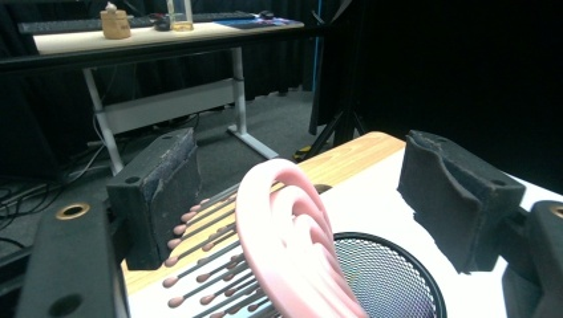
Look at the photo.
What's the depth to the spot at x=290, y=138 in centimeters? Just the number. 193
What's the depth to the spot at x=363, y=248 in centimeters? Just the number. 21
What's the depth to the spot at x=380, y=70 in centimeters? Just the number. 131
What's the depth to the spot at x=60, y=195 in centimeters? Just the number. 144
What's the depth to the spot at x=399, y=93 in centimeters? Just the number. 125
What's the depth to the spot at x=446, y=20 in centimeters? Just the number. 99
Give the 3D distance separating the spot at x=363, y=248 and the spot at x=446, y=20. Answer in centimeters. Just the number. 108
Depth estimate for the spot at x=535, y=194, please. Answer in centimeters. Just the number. 41
